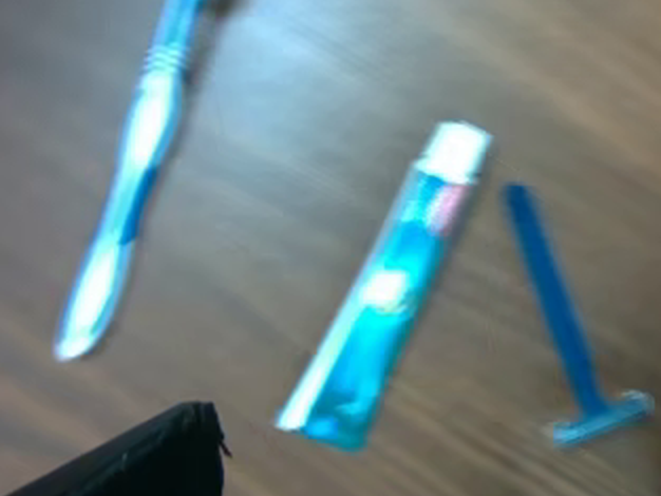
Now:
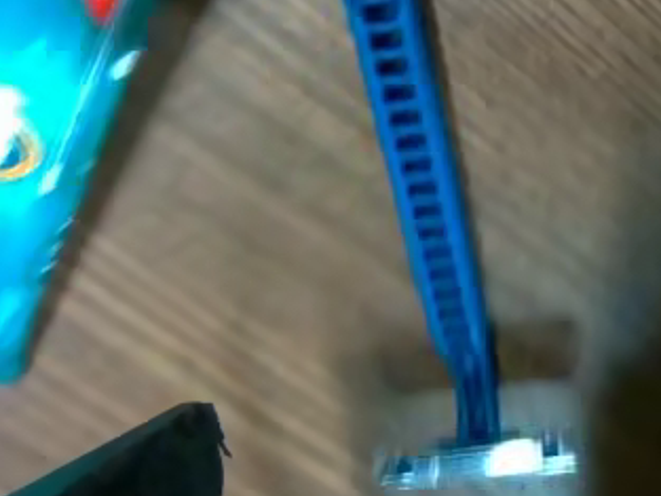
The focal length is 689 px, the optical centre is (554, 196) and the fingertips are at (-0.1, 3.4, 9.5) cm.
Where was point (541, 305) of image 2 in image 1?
[609, 344]
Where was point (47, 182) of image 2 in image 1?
[402, 315]
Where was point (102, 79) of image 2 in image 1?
[432, 265]
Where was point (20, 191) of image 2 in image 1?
[392, 319]
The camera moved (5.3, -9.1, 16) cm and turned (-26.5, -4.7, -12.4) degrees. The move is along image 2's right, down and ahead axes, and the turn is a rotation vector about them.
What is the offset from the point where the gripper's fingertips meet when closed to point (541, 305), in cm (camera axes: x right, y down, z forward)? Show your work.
Match in image 1: (609, 344)
Lens distortion: small
With the camera's turn undone = (609, 344) rotated by (26.5, 4.7, 12.4) degrees = (669, 37)
Shift in y = 37 − 305 = -268 px
Pixels from centre = 37 − 196 = -159 px
Depth = (focal length × move down − pixels from centre × move ahead) ÷ shift = (689 × (-9.1) − (-159) × 16) ÷ (-268) = (-6269.9 − (-2544)) ÷ (-268) = -3725.9 ÷ (-268) = 13.9 cm
Right of the camera = (x − centre x) × depth ÷ focal length = (541 − 554) × 13.9 ÷ 689 = -0.3 cm
Down from the camera = (y − centre y) × depth ÷ focal length = (305 − 196) × 13.9 ÷ 689 = 2.2 cm
Offset = (right, down, depth) − fingertips = (-0.3, 2.2, 13.9) − (-0.1, 3.4, 9.5) = (-0.2, -1.2, 4.4) cm
Between the fingers? no
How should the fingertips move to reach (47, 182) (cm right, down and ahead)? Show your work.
Match in image 1: (402, 315)
Lens distortion: small
With the camera's turn undone = (402, 315) rotated by (26.5, 4.7, 12.4) degrees = (469, -39)
Shift in x = 469 − 47 = 422 px
Pixels from centre = 469 − 554 = -85 px
Depth = (focal length × move right − pixels from centre × move ahead) ÷ shift = (689 × 5.3 − (-85) × 16) ÷ 422 = (3651.7 − (-1360)) ÷ 422 = 5011.7 ÷ 422 = 11.9 cm
Right of the camera = (x − centre x) × depth ÷ focal length = (47 − 554) × 11.9 ÷ 689 = -8.8 cm
Down from the camera = (y − centre y) × depth ÷ focal length = (182 − 196) × 11.9 ÷ 689 = -0.2 cm
Offset = (right, down, depth) − fingertips = (-8.8, -0.2, 11.9) − (-0.1, 3.4, 9.5) = (-8.7, -3.6, 2.4) cm
Between the fingers? no
